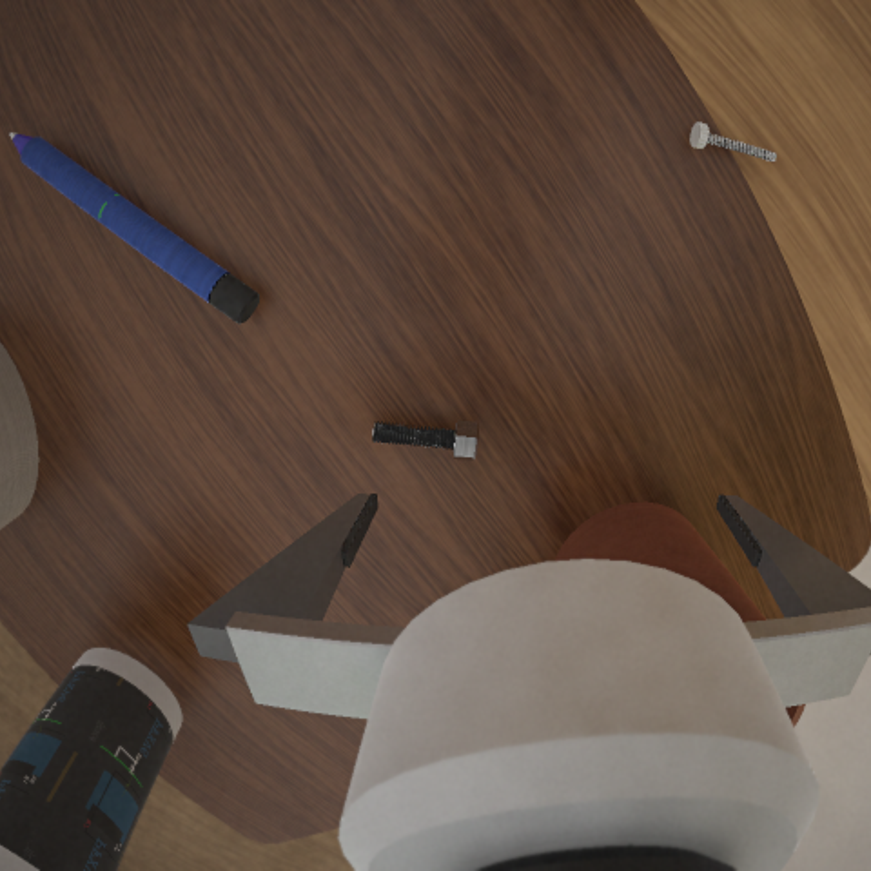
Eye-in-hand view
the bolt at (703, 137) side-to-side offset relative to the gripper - right by 5.3 centimeters
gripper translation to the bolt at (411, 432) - left by 4.6 centimeters, then up by 1.3 centimeters, then forward by 2.5 centimeters
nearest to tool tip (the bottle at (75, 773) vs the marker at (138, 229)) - the marker
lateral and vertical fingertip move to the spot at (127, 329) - left by 15.8 centimeters, then up by 5.4 centimeters
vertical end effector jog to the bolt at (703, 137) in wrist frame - up by 11.6 centimeters
